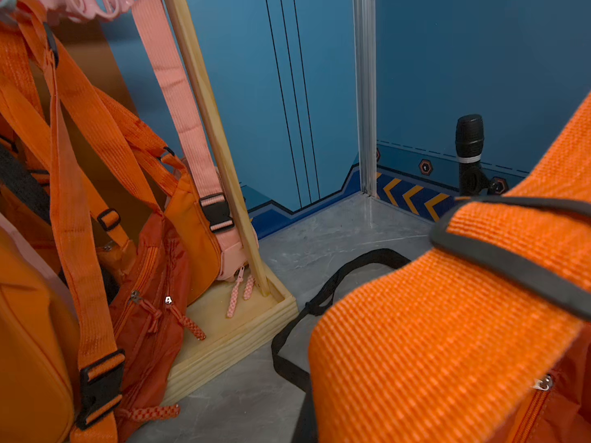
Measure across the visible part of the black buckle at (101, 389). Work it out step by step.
True size: about 3.9 cm
Edge pixels: (80, 387), (120, 391)
Size in pixels = sqrt((120 - 80)^2 + (391 - 387)^2) = 40 px
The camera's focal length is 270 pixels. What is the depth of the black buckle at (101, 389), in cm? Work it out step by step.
Depth = focal length * true size / size in pixels = 270 * 3.9 / 40 = 26.3 cm
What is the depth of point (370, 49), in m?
0.762
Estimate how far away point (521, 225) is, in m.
0.073
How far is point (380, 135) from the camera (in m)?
0.870
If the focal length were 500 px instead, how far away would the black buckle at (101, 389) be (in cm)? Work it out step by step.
Depth = focal length * true size / size in pixels = 500 * 3.9 / 40 = 48.8 cm
